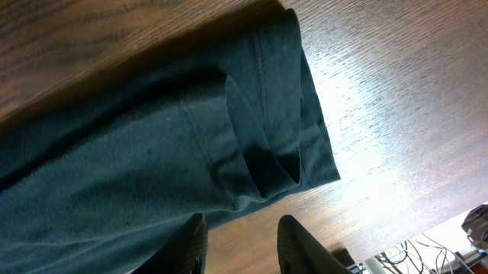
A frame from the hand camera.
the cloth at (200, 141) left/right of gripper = left
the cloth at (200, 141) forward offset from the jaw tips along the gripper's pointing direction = 7.0 cm
